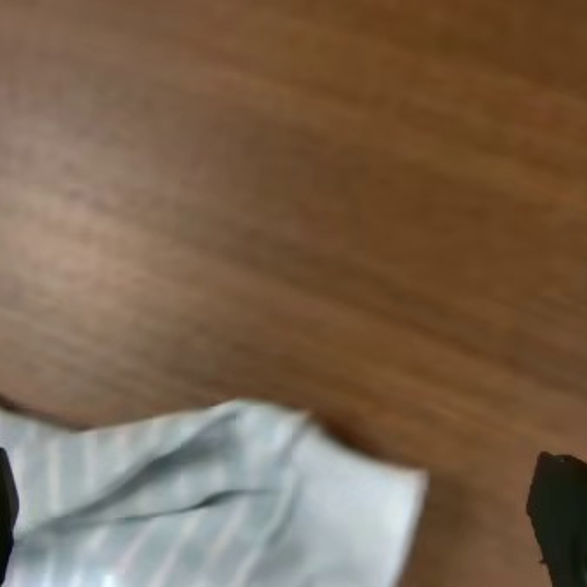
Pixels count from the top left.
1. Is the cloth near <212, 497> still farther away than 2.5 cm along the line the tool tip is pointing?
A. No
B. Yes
B.
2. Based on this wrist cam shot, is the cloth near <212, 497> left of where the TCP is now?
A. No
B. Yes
B.
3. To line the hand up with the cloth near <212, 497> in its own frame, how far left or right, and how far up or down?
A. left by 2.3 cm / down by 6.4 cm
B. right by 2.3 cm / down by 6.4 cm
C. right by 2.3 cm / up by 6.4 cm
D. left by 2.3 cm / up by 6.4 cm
A.
